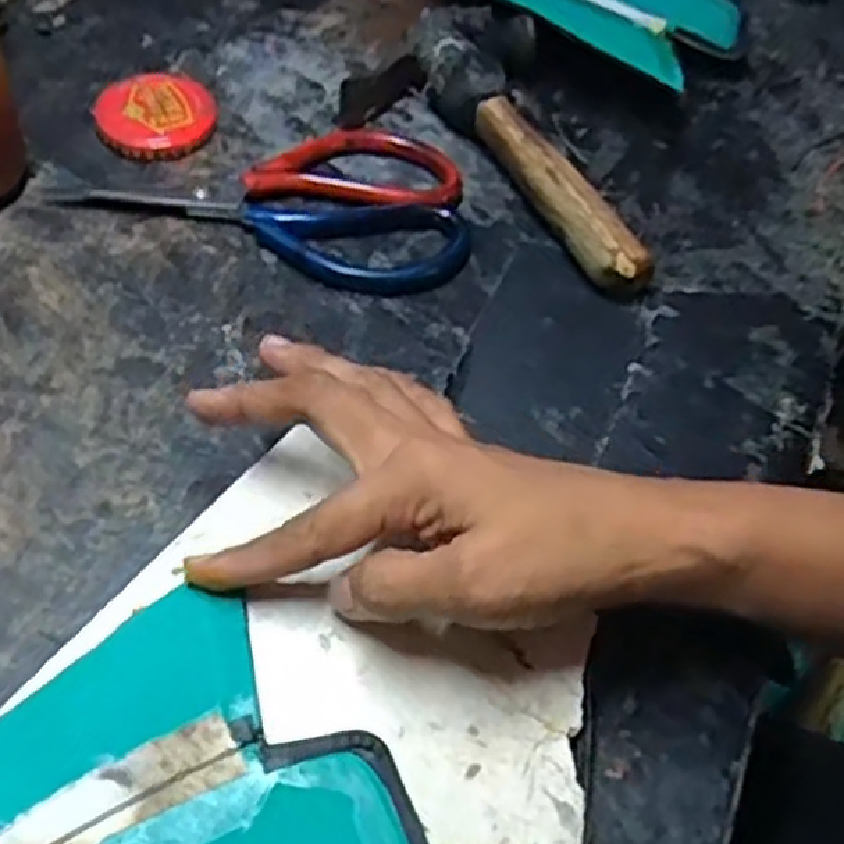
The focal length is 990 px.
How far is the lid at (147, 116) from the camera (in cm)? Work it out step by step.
Edge pixels: (91, 114), (218, 114)
Physical size ≈ 6.4 cm
Size in pixels = 218 − 91 = 127 px
Depth = focal length × physical size / size in pixels = 990 × 6.4 / 127 = 49.9 cm
